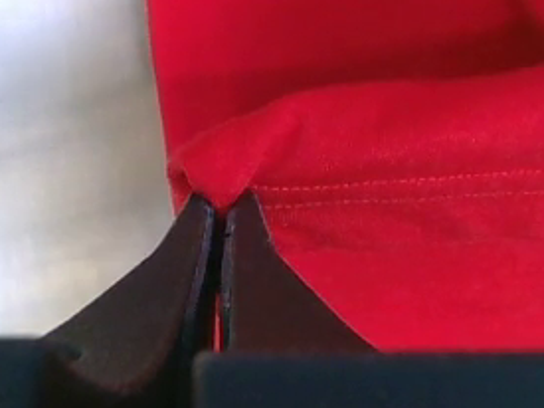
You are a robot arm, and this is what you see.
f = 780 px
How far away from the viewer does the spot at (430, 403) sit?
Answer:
It's roughly 0.03 metres from the lens.
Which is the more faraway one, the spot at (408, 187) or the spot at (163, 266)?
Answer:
The spot at (408, 187) is further away.
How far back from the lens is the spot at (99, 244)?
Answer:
Its depth is about 0.23 metres.
